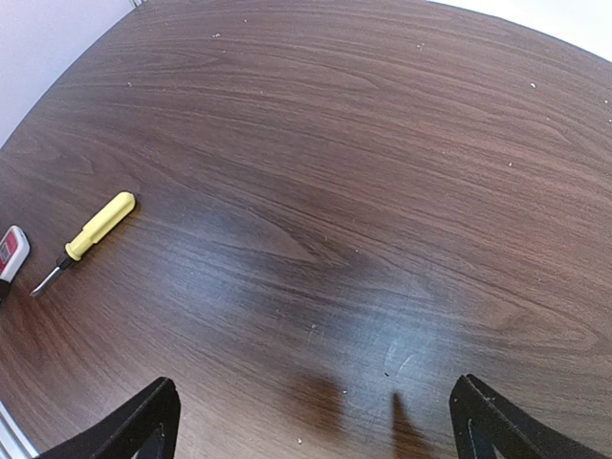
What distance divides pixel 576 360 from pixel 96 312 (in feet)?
1.222

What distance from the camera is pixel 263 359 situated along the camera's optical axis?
197mm

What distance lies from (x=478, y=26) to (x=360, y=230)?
1.159ft

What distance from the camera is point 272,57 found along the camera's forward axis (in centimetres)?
34.2

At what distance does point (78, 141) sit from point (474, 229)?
45.2 centimetres

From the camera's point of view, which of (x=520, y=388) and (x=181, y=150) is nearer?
(x=520, y=388)

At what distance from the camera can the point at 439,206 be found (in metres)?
0.229

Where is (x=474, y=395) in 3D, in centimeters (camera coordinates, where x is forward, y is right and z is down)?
(7.8, 4.8, 4.9)

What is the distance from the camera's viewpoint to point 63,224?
0.277 metres

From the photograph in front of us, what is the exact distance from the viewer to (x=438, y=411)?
0.546 feet

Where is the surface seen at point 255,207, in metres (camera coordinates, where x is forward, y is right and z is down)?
(0.250, -0.043, -0.016)

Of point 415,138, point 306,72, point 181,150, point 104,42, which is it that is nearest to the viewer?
point 415,138

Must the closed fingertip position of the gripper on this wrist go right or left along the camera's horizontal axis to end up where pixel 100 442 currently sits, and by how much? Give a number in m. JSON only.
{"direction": "left", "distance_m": 0.050}

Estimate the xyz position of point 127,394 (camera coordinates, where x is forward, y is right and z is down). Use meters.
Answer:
(0.193, -0.136, 0.124)

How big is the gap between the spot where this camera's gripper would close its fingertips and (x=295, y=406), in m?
0.105

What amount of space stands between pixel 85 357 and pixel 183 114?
0.258m

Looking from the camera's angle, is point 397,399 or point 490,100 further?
point 490,100

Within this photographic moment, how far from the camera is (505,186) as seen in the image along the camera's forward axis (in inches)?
8.98

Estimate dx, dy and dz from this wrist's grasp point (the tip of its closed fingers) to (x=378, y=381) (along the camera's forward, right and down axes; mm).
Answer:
(89, 40, 39)

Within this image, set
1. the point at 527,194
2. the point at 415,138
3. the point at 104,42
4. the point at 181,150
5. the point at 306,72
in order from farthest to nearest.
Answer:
the point at 104,42 → the point at 306,72 → the point at 181,150 → the point at 415,138 → the point at 527,194

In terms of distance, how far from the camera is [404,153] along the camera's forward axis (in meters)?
0.254

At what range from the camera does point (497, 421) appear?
2.51 inches

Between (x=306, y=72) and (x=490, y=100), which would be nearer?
(x=490, y=100)

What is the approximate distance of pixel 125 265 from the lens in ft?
0.796

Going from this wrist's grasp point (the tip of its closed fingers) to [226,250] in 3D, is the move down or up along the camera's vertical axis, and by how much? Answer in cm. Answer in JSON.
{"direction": "up", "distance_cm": 3.8}

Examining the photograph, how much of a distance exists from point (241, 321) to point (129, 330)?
0.095 m

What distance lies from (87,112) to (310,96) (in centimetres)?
32.5
